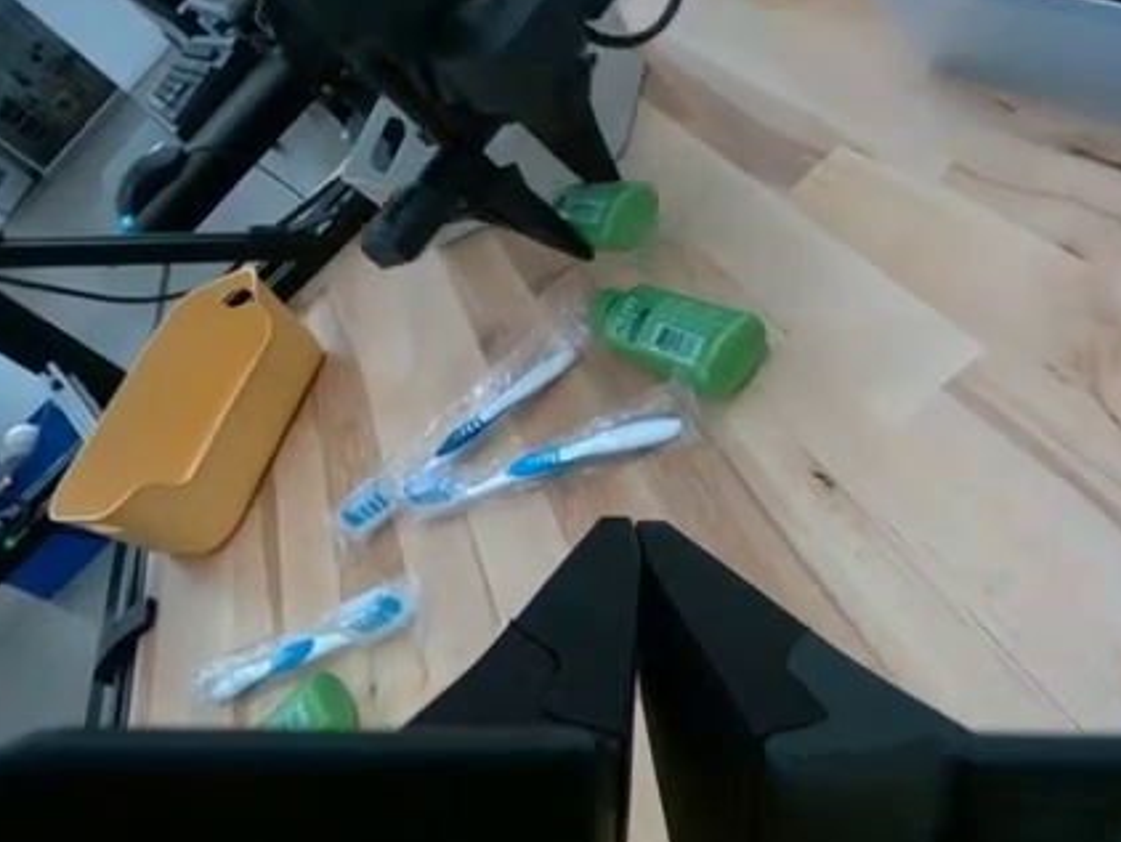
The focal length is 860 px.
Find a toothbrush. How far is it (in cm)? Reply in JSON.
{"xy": [442, 495], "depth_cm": 44.3}
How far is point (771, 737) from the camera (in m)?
0.058
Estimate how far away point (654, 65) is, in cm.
57.8
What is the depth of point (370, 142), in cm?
59.9
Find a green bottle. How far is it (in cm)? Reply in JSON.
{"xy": [691, 338], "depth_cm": 36.2}
